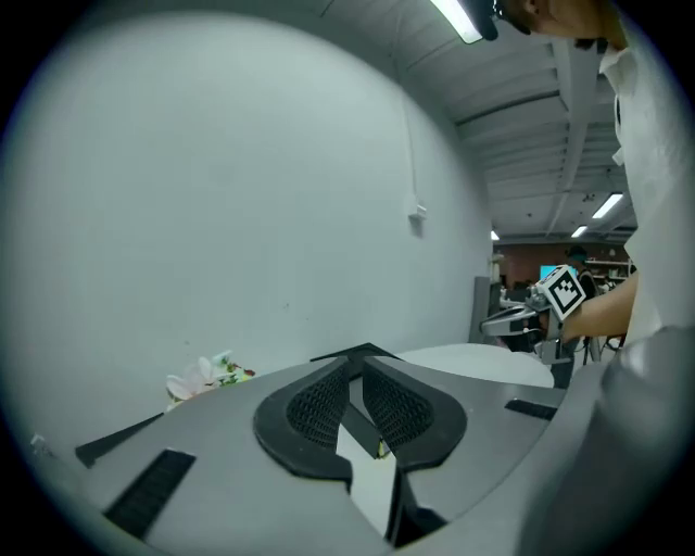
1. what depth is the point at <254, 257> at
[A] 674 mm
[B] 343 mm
B
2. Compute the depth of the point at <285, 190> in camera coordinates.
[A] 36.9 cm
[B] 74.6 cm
A
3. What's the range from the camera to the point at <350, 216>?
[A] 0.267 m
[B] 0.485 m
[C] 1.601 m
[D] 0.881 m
B
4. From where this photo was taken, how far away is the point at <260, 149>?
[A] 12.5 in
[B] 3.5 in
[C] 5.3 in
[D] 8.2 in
A
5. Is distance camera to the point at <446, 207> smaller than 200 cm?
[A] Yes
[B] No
A
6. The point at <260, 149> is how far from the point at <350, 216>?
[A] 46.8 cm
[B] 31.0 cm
B
